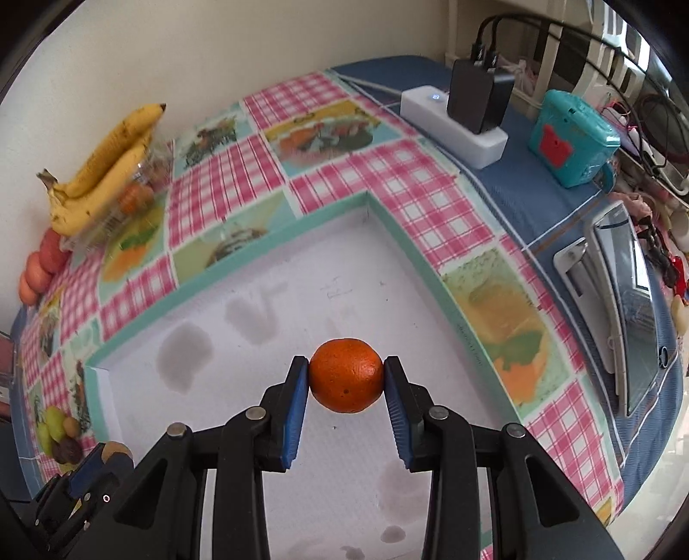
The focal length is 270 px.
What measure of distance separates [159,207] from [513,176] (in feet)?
1.187

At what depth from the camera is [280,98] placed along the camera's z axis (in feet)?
0.897

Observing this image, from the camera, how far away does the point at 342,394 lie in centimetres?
10.1

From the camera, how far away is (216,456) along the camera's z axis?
61mm

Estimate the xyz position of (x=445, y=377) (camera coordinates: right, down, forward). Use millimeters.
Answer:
(60, 48, 142)

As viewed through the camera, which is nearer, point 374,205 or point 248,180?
point 374,205

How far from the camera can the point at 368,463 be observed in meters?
0.130

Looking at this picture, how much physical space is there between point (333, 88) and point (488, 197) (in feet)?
0.814

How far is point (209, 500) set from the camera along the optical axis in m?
0.127

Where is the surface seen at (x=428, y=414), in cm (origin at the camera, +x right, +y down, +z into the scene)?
(2.6, 3.6, 7.3)

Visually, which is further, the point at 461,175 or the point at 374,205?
the point at 461,175

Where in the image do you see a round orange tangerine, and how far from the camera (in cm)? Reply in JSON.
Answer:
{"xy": [346, 375], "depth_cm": 10.1}

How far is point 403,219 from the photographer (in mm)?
182

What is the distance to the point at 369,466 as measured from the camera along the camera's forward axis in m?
0.129

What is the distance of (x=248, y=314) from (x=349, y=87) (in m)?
0.307

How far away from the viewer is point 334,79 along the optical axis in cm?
27.5

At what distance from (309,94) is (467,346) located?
0.337 meters

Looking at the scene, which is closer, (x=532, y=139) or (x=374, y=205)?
(x=374, y=205)
